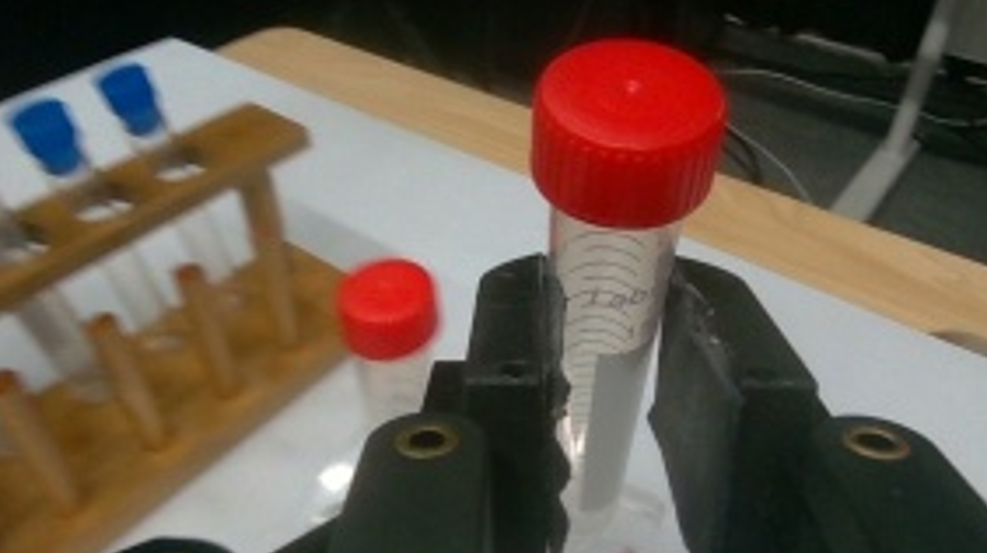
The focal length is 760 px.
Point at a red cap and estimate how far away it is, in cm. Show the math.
Pixel: (628, 103)
Endpoints: (533, 133), (722, 133)
Size in pixels = 722 - 533 = 189 px
True size ≈ 1.7 cm
Depth = focal length × true size / size in pixels = 760 × 1.7 / 189 = 6.8 cm
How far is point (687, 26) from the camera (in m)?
1.575
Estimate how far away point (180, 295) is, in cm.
24.5
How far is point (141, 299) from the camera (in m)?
0.280
